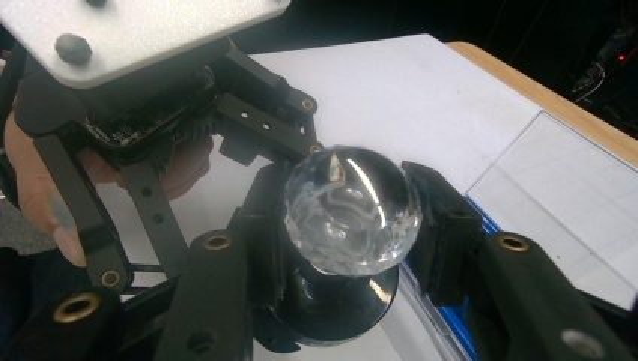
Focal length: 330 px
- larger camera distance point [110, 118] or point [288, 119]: point [288, 119]
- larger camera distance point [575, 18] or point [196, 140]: point [575, 18]
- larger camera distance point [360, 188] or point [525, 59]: point [525, 59]
